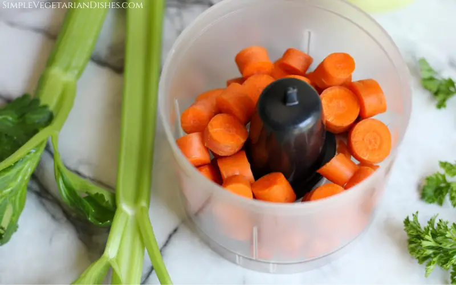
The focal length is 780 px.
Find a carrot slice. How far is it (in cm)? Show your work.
Location: (339, 108)
Edge pixels: (337, 86), (341, 132)
Size in the image = sqrt((341 - 337)**2 + (132 - 86)**2) = 46 px
True size ~ 2.3 cm
Depth = focal length * true size / size in the image = 780 * 2.3 / 46 = 39.0 cm
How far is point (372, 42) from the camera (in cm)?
39.5
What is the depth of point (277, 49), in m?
0.431
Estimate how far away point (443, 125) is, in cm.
41.3
